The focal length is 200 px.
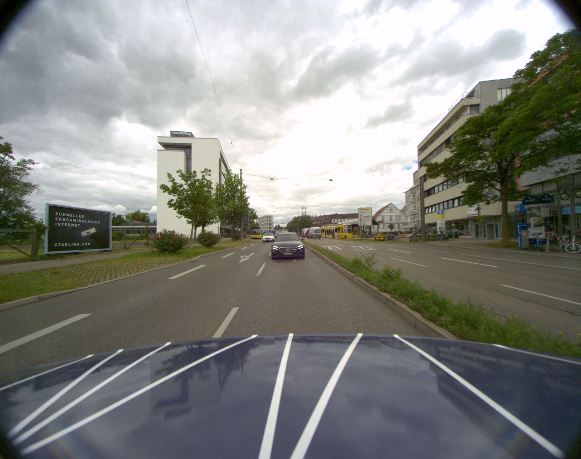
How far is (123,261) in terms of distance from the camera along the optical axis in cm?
1162

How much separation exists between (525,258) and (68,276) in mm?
22483

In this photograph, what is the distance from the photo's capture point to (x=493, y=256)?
12.9 m

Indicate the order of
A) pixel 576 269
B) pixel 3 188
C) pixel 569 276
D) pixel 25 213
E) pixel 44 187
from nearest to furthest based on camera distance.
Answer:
pixel 569 276 → pixel 576 269 → pixel 3 188 → pixel 25 213 → pixel 44 187

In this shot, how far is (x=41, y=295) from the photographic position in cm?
562

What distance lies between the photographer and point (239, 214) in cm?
2922

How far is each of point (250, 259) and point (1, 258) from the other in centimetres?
1526

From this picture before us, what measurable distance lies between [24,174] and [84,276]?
36.9 m

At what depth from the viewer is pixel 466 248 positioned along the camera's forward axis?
55.4 feet

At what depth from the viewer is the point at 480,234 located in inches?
1302

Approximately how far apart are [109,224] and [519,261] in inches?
1032

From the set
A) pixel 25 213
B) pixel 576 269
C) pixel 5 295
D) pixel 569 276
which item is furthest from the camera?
pixel 25 213

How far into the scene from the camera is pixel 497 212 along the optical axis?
28.8m

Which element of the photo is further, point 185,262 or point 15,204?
point 15,204

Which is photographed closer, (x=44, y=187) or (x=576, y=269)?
(x=576, y=269)

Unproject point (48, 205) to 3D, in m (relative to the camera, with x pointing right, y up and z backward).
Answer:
(-13.46, 1.45, -11.31)

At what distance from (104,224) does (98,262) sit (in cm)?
501

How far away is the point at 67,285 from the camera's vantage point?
252 inches

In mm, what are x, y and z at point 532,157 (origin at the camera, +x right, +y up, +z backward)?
(15165, 4677, -12846)

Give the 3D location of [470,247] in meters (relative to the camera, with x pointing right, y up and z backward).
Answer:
(14.64, -1.31, -16.73)

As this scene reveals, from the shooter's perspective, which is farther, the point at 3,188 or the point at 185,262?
the point at 3,188

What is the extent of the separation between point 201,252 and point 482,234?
41.2m

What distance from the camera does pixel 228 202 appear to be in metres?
30.3
